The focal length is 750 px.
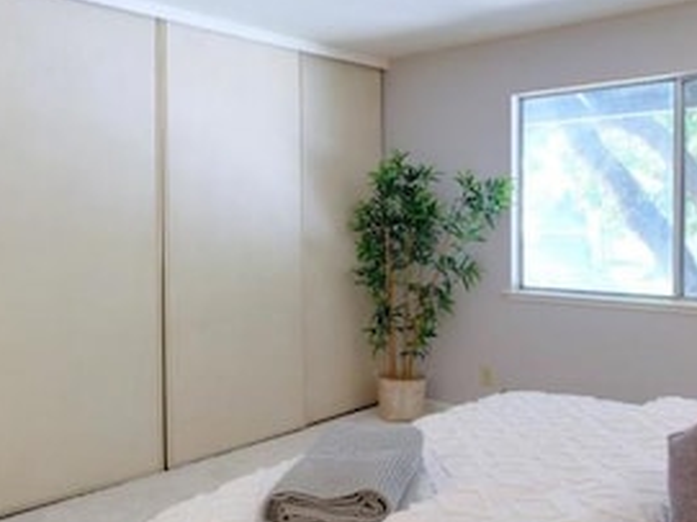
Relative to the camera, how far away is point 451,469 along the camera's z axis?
2073 mm

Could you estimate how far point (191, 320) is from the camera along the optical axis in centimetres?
403

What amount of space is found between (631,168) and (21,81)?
337 centimetres

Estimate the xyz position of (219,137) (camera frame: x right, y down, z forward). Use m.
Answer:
(-0.74, -0.71, 4.15)

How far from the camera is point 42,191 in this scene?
331 centimetres

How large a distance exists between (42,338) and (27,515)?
0.76 meters

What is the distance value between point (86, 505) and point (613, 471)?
2.38 meters

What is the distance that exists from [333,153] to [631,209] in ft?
5.99

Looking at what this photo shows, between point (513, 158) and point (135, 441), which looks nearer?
point (135, 441)

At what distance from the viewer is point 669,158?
4.35 m

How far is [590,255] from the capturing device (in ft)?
15.3

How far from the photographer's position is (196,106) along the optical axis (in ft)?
13.1

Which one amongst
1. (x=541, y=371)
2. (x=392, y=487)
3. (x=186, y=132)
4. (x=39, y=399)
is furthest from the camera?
(x=541, y=371)

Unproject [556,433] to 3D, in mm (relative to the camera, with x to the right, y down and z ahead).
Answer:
(610, 509, 2384)

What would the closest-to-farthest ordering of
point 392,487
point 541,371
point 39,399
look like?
1. point 392,487
2. point 39,399
3. point 541,371

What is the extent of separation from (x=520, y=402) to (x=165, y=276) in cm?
195

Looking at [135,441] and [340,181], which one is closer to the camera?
[135,441]

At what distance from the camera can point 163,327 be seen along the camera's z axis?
389cm

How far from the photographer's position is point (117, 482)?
366cm

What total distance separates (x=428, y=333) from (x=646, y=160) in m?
1.65

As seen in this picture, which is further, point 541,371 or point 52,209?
point 541,371

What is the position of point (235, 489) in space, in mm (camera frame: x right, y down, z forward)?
(-296, 572, 1922)

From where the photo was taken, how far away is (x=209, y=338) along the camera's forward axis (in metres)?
4.13
